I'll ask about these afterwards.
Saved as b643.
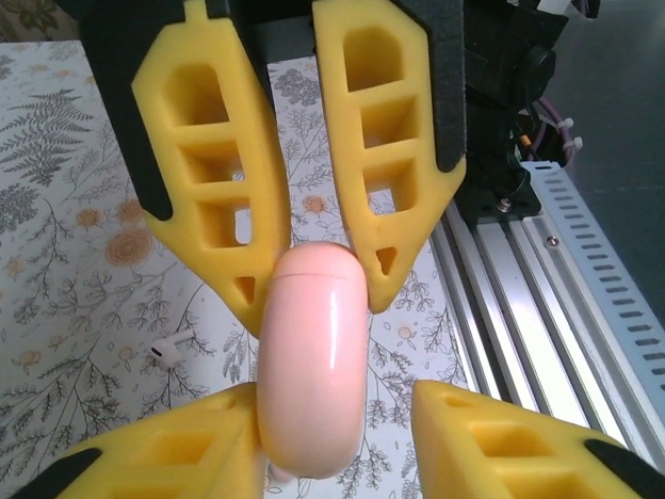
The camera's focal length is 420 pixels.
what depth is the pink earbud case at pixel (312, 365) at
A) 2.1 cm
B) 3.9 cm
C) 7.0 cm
C

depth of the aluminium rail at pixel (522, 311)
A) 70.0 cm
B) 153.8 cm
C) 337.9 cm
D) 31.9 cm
D

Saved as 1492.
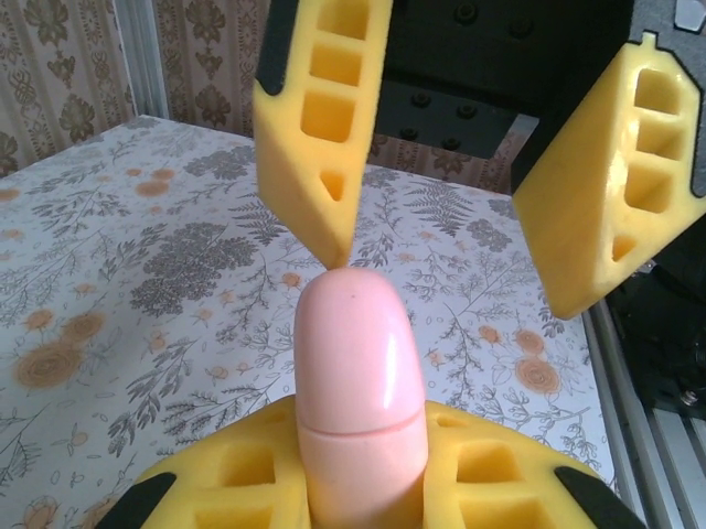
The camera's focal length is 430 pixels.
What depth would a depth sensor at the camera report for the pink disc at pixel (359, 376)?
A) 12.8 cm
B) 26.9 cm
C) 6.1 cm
C

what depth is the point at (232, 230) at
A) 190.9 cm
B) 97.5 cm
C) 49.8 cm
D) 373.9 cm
C

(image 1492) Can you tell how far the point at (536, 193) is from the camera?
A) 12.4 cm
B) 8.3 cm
A

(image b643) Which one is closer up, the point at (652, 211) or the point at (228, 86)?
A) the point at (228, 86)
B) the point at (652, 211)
A

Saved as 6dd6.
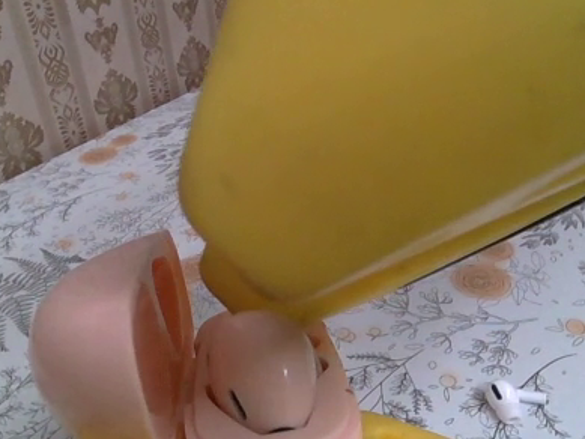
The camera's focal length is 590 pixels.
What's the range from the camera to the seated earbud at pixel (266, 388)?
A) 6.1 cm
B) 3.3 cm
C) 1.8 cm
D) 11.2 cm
A

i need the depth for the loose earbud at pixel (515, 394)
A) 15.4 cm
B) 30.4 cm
B

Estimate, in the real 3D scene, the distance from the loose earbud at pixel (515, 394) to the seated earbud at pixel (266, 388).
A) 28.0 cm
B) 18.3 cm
A

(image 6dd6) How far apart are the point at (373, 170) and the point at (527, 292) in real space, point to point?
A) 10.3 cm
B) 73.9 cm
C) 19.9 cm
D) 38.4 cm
D

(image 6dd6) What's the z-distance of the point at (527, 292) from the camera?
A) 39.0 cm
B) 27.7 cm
A

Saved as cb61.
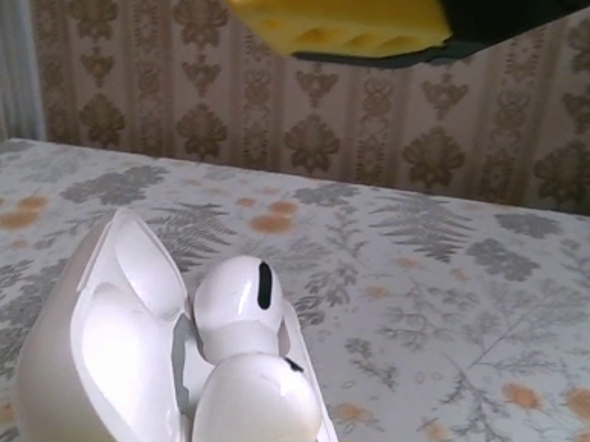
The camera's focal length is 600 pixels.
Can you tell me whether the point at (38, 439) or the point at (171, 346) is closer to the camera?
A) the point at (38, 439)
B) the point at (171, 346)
A

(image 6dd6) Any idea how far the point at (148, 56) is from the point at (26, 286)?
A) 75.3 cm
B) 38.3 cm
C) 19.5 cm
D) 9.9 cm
B

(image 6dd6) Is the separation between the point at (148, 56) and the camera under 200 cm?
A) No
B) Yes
B

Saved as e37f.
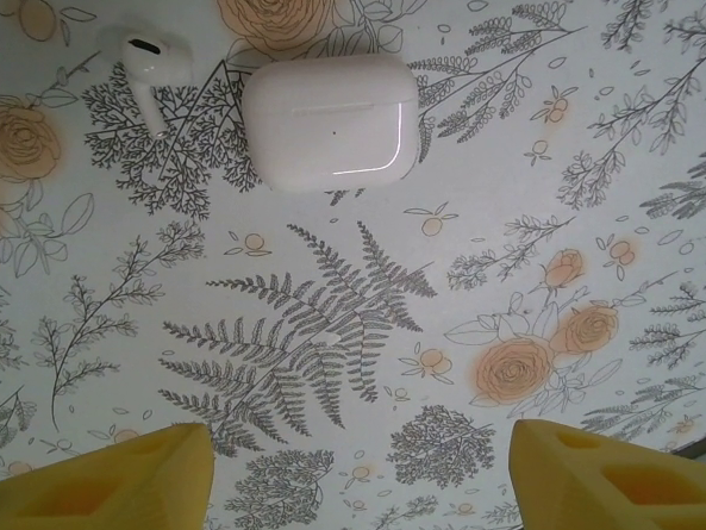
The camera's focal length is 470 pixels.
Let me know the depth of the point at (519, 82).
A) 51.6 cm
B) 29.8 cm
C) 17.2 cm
C

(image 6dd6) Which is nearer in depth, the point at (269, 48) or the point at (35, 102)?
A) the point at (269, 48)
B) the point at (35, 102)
A

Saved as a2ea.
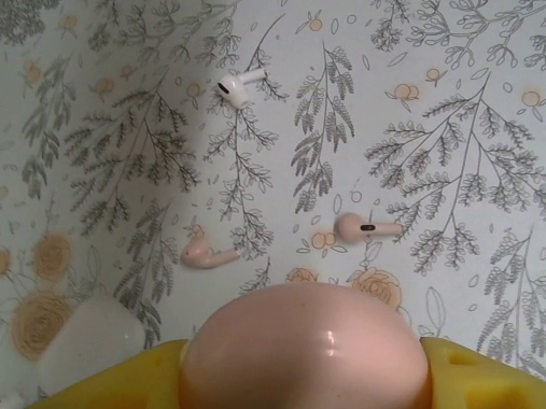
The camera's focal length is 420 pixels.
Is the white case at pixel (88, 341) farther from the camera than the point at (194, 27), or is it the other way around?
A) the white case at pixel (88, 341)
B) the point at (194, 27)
B

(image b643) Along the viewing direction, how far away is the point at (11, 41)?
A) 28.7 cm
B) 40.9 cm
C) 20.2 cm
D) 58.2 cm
D

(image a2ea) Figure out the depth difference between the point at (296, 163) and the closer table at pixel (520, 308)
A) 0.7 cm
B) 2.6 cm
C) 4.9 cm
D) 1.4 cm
C

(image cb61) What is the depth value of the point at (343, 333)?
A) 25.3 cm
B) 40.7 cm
B

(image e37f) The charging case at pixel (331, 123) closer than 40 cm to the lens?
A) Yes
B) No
A

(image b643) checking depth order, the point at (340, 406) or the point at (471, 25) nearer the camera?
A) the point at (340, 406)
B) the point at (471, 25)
A

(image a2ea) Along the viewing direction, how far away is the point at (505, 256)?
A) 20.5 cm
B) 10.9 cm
A

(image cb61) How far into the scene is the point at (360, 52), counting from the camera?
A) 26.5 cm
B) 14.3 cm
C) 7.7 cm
B

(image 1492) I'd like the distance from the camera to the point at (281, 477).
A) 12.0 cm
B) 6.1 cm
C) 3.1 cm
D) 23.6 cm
B

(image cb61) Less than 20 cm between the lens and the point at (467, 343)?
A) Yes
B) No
B

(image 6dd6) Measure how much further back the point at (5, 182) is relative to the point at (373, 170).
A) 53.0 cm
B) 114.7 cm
A

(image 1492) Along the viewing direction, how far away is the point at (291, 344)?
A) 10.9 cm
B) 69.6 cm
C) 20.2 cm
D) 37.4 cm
D

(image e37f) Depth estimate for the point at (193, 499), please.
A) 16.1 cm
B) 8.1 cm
B

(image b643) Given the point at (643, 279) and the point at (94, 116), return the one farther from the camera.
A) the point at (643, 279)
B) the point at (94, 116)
B

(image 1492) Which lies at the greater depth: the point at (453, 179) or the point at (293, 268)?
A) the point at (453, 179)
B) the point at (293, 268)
A

